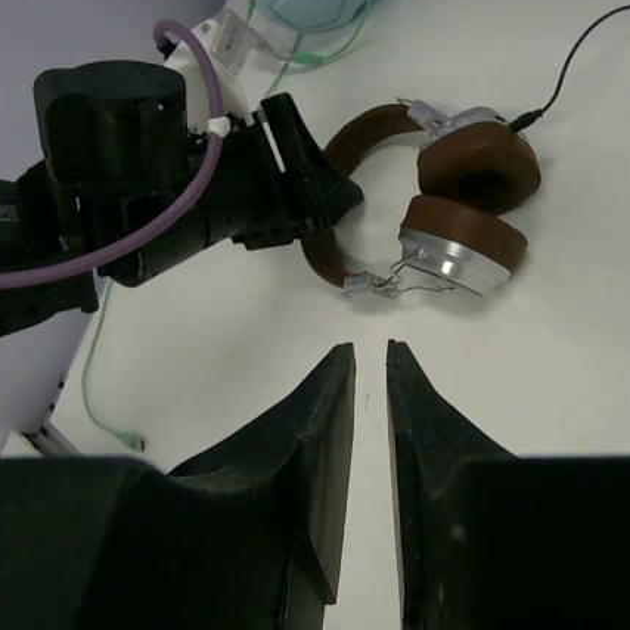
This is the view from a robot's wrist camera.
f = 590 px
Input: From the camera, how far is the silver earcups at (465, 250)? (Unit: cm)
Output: 34.6
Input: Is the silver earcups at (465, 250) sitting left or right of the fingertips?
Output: right
